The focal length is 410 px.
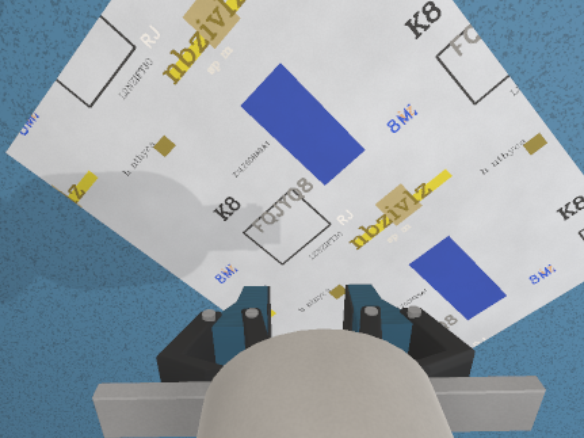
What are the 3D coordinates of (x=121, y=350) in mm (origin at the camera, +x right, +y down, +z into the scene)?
(-120, 92, 287)

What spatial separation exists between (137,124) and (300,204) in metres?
0.097

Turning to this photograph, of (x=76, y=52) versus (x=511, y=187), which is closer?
(x=76, y=52)

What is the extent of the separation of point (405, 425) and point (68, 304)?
9.79 inches

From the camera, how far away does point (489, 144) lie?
0.215 metres

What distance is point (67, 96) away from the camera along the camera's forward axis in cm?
20.2

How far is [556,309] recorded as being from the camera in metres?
0.270

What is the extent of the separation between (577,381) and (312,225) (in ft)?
0.760

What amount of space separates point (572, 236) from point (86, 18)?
28.4 cm

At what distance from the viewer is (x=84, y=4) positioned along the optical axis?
0.182 meters

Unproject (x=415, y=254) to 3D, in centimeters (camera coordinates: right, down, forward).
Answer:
(7.4, 2.1, 24.8)

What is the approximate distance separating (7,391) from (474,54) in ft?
1.260

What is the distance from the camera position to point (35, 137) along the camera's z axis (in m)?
0.212

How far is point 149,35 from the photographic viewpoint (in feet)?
0.618

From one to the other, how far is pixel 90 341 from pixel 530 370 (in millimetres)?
309

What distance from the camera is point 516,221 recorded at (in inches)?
9.37

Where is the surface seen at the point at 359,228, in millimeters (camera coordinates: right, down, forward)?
(39, 5, 240)

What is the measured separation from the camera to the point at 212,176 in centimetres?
22.3

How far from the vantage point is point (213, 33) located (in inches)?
7.41
